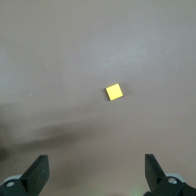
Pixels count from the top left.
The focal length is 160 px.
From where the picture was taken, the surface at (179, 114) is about 67 centimetres away.
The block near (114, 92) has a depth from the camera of 65 centimetres.
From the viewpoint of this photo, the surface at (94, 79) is 66 centimetres away.
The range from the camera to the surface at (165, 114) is 67 centimetres.
